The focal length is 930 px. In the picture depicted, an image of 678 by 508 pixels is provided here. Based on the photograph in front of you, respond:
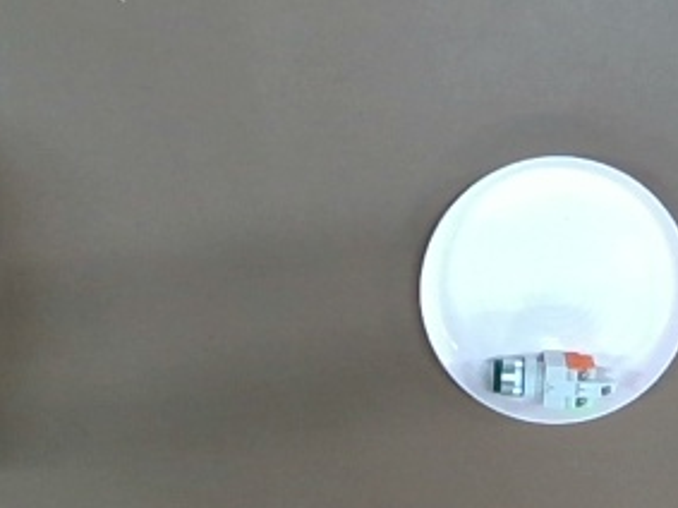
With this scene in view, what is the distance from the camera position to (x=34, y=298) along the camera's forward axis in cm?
69.2

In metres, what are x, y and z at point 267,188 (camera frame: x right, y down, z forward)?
(-0.048, -0.046, 0.653)

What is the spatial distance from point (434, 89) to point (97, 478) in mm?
373

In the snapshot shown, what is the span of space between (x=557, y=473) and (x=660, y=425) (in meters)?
0.081

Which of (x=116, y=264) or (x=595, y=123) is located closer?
(x=595, y=123)

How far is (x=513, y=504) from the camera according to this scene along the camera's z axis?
0.663 meters

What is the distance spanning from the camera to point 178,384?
0.686 metres

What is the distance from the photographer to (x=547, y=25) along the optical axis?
60.6cm

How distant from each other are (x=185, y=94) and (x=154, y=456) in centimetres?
26.1

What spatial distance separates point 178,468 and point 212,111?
25.9cm

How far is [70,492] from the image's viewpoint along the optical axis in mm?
712

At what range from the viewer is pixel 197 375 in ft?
2.241

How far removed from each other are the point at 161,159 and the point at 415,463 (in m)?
0.279

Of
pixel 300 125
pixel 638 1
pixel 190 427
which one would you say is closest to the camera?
pixel 638 1

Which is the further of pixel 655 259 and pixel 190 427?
pixel 190 427

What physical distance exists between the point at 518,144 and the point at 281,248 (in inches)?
7.07

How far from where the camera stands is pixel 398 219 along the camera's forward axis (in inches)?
25.33

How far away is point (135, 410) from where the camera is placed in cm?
69.5

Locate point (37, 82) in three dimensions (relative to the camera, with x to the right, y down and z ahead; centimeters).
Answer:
(-20.5, -11.9, 66.5)

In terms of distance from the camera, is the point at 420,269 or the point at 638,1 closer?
the point at 638,1

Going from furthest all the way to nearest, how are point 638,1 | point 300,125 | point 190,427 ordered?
point 190,427 > point 300,125 > point 638,1

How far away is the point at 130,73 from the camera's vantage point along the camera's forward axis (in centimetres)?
65.4

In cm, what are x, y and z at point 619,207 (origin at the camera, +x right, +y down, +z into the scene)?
(19.2, -3.2, 61.6)
